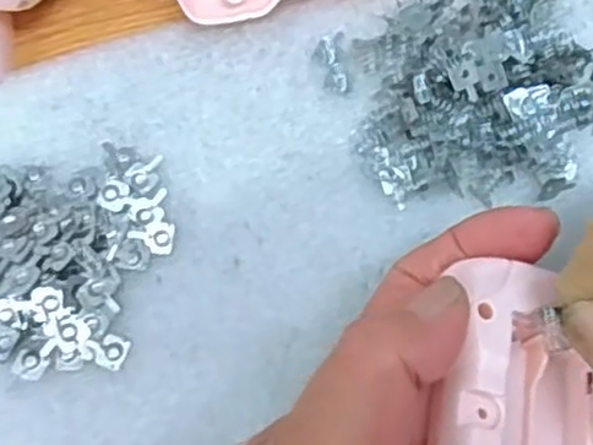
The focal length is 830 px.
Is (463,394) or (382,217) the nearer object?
(463,394)

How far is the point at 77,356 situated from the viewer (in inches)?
10.36

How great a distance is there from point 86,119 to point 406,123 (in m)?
0.109

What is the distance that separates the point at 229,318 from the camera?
266 millimetres

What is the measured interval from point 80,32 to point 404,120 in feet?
0.413

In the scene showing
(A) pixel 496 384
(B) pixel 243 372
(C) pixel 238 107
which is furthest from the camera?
(C) pixel 238 107

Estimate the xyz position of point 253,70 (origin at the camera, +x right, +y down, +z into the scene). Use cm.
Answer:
(-1.5, -5.3, 29.2)

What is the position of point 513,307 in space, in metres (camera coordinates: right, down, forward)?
(0.055, 0.022, 0.209)

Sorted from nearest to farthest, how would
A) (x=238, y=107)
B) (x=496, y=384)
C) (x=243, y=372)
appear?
(x=496, y=384)
(x=243, y=372)
(x=238, y=107)

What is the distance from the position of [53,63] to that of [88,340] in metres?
0.101

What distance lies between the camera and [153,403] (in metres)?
0.260

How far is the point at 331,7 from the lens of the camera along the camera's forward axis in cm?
29.7

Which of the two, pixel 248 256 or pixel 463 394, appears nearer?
pixel 463 394

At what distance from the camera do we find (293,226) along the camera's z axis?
0.273 metres

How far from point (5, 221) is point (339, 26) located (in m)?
0.129

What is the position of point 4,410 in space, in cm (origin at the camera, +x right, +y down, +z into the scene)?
(-8.7, 5.6, 26.2)

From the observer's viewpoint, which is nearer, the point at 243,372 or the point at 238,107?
the point at 243,372

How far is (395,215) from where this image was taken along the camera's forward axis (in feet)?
0.892

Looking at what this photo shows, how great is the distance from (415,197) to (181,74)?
0.093 m

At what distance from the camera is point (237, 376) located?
261 millimetres

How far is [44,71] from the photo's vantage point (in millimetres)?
298

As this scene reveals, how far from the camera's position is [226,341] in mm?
265

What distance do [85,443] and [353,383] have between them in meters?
0.113
